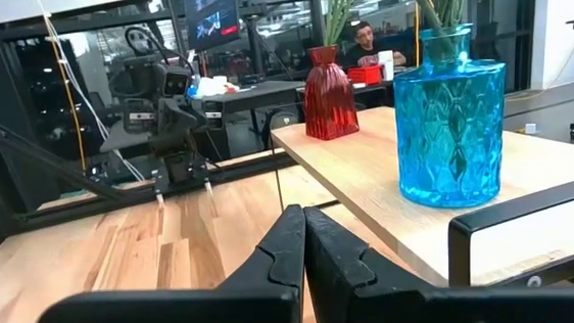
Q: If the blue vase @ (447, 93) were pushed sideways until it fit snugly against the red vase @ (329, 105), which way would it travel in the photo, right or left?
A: left
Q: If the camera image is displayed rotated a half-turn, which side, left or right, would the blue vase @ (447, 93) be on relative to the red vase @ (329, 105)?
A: left
